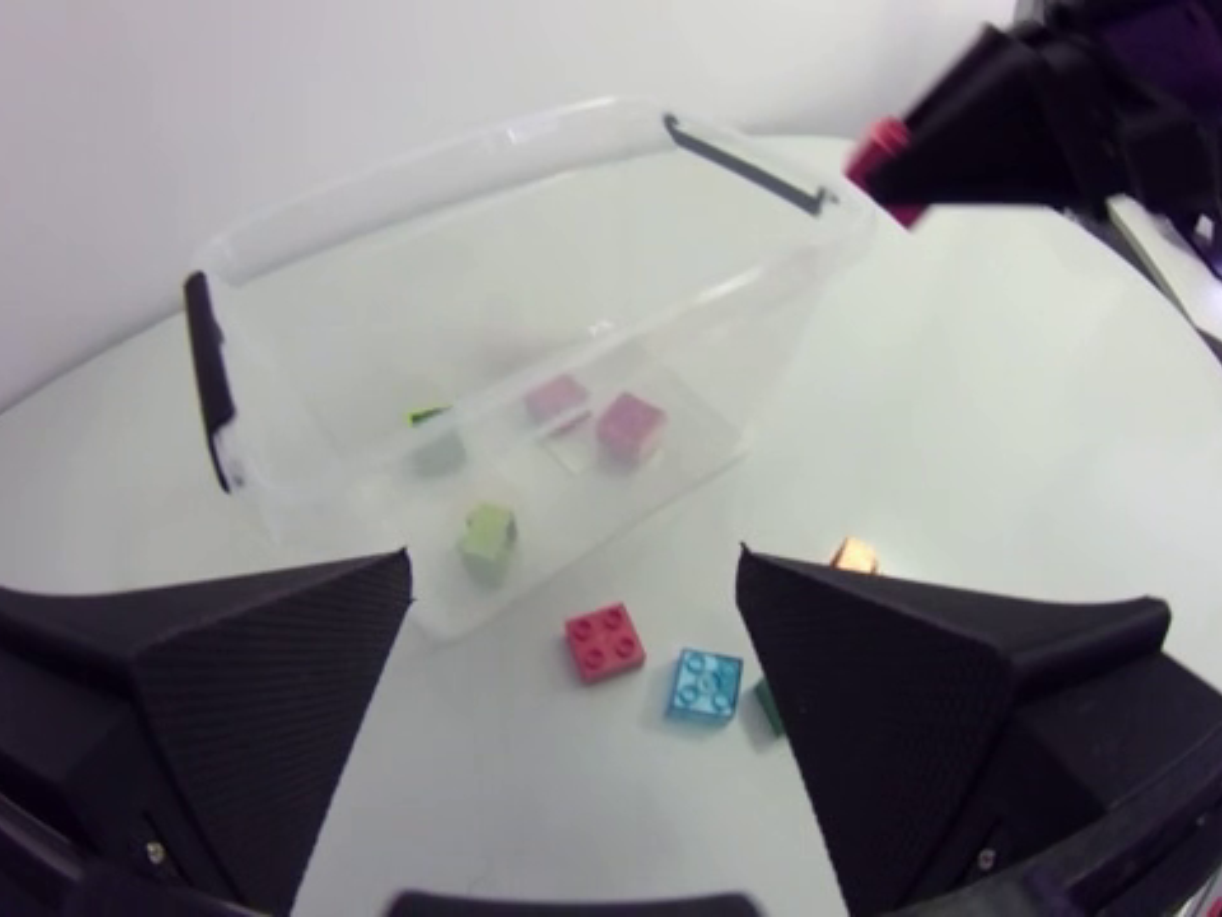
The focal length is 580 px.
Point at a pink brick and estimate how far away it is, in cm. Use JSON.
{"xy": [604, 640], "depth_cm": 26.6}
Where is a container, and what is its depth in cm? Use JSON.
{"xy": [497, 327], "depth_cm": 36.3}
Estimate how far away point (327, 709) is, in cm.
7.3
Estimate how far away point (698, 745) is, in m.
0.245
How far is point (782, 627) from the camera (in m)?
0.086
